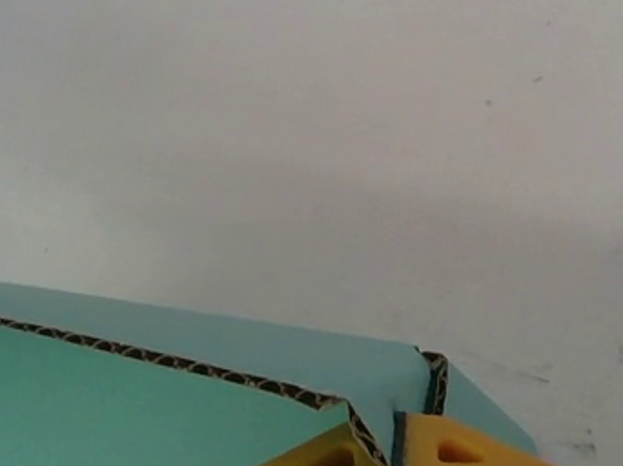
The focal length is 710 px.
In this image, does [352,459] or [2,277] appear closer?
[352,459]

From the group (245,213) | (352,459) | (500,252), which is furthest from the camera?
(245,213)

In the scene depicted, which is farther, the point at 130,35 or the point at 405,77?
the point at 130,35

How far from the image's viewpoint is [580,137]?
22.6 centimetres

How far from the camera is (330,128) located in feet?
0.87

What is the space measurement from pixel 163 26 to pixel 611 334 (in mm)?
235

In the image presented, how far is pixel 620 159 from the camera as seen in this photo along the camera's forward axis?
217mm

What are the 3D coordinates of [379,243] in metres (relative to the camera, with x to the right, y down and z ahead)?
(0.023, 0.003, 0.237)

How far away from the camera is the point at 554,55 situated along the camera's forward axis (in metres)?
0.24

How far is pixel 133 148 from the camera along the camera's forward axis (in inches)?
11.74

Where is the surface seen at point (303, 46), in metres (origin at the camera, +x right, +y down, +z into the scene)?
(-0.003, -0.076, 0.290)

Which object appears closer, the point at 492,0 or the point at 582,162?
the point at 582,162

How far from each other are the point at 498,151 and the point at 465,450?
6.61 inches

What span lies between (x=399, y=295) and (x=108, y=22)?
8.15 inches

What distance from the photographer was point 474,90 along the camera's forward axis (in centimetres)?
25.0

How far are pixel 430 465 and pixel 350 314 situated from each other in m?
0.15

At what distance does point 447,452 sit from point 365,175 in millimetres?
174

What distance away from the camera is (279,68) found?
29.0cm

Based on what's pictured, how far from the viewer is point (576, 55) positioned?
240 millimetres

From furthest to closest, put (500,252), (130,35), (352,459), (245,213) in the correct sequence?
1. (130,35)
2. (245,213)
3. (500,252)
4. (352,459)

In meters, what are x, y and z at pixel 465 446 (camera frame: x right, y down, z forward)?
(0.018, 0.025, 0.082)

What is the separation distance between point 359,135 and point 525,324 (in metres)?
0.09

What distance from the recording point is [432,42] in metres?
0.27
